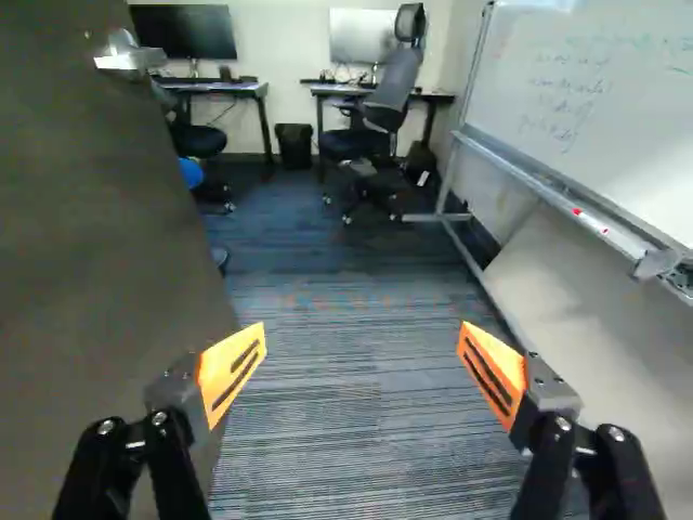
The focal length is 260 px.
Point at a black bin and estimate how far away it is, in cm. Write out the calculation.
Position in the image: (295, 135)
Edge pixels: (279, 146), (311, 146)
Size in the image = 311 - 279 = 32 px
Actual size ~ 31.3 cm
Distance from the camera = focal length * actual size / size in the image = 260 * 31.3 / 32 = 254.3 cm
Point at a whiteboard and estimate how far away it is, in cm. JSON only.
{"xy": [583, 86], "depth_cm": 77.8}
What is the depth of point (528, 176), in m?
0.983
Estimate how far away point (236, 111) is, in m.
2.608
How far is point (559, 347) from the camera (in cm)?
102.7
